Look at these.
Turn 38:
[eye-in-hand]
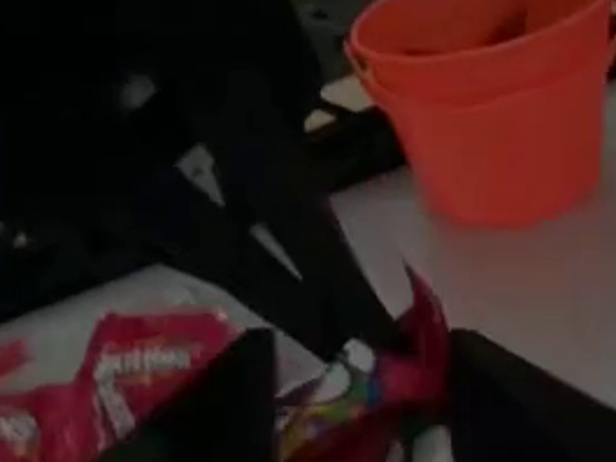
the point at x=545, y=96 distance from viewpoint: 15.1 inches
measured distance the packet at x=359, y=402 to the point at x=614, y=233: 13.3 inches
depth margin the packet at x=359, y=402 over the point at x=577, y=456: 1.6 inches
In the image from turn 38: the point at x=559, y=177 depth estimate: 16.5 inches
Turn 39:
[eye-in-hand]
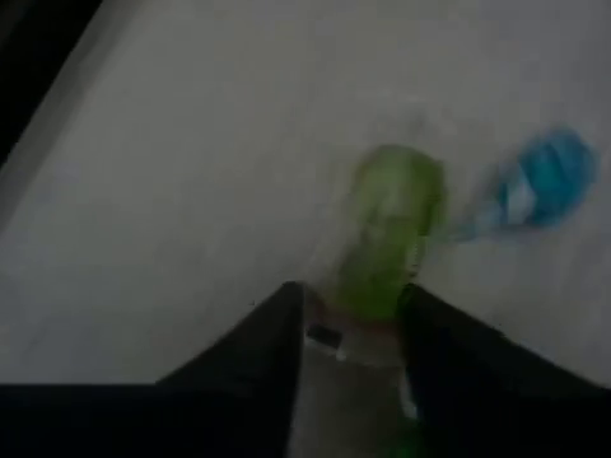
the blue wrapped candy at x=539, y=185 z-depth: 4.1 inches
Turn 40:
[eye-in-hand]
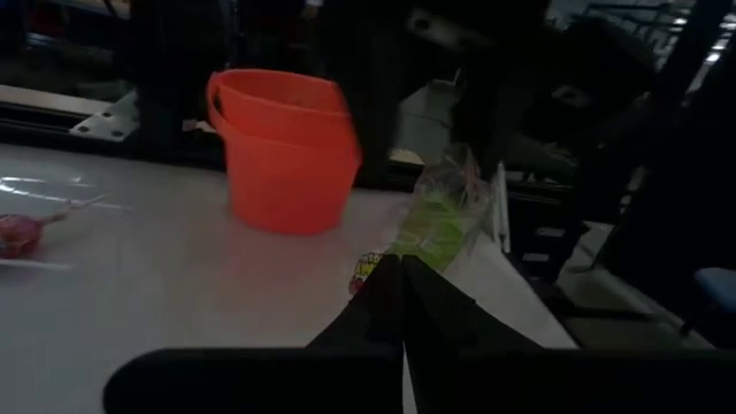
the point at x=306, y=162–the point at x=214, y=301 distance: 4.9 inches
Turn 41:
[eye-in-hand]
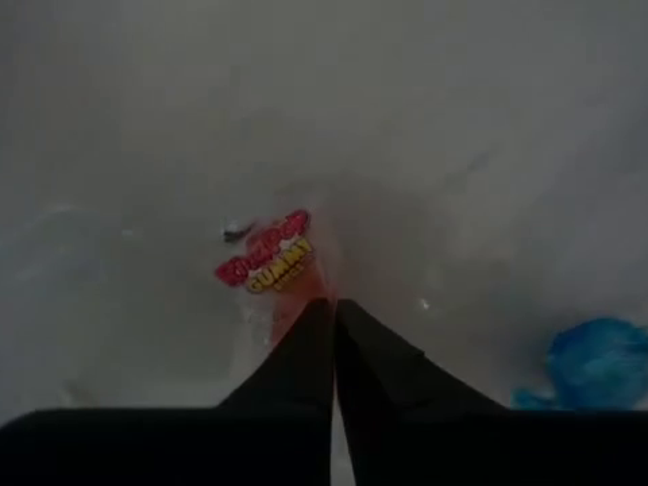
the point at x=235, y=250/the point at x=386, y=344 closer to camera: the point at x=386, y=344
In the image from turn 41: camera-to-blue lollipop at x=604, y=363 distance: 4.6 inches
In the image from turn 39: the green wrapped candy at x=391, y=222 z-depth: 4.4 inches
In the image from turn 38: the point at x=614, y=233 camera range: 16.0 inches
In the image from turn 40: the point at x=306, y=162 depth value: 11.8 inches
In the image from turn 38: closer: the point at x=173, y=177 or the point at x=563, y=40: the point at x=173, y=177
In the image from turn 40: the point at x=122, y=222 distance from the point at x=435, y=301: 12.4 inches
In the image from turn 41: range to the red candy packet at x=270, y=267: 4.7 inches
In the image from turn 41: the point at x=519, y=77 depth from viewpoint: 4.9 inches
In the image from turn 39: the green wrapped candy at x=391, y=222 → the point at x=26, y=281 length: 4.0 inches
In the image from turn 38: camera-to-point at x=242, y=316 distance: 16.7 inches
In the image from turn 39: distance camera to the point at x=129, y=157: 4.7 inches
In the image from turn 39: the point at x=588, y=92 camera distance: 4.6 inches
